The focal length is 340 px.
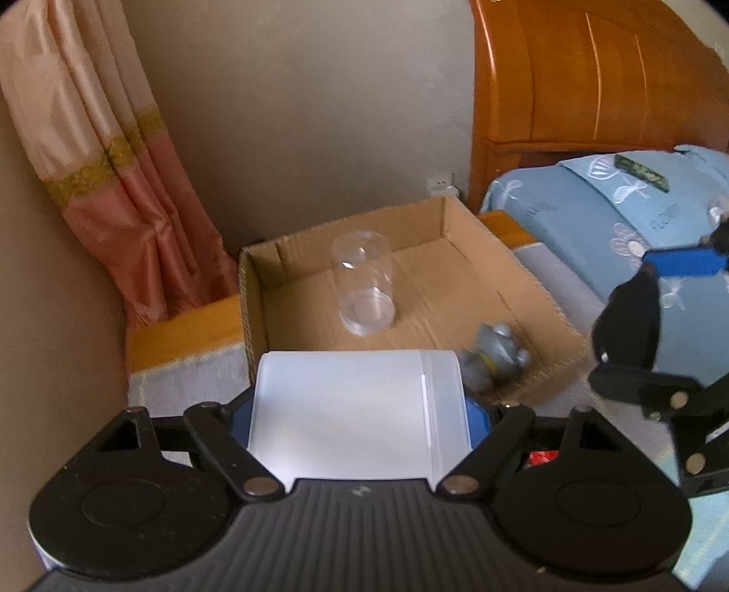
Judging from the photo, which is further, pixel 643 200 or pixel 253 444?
pixel 643 200

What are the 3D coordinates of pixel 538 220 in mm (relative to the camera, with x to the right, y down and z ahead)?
(358, -173, 603)

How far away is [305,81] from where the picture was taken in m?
0.646

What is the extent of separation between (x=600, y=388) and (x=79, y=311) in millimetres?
677

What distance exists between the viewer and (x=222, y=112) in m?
0.643

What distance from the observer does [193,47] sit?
19.89 inches

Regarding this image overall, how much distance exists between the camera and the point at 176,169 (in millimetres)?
539

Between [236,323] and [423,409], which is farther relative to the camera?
[236,323]

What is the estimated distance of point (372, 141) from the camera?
2.623 feet

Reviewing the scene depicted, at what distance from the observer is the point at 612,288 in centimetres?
47.1

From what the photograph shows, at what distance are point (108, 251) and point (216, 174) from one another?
0.364 meters

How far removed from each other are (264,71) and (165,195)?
36.2 cm

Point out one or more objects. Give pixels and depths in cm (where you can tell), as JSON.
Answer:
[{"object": "cardboard box", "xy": [479, 246], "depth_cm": 34.4}, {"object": "frosted white plastic container", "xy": [356, 410], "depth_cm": 11.2}, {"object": "grey figurine", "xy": [497, 353], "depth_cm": 25.0}, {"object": "clear plastic jar", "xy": [365, 287]}]

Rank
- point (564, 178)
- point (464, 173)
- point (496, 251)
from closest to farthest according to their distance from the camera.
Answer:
point (496, 251), point (564, 178), point (464, 173)

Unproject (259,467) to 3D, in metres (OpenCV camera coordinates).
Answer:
(-0.022, 0.035, 0.065)

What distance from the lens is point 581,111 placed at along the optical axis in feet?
2.059

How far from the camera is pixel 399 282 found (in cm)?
37.1

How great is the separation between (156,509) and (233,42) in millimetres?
813
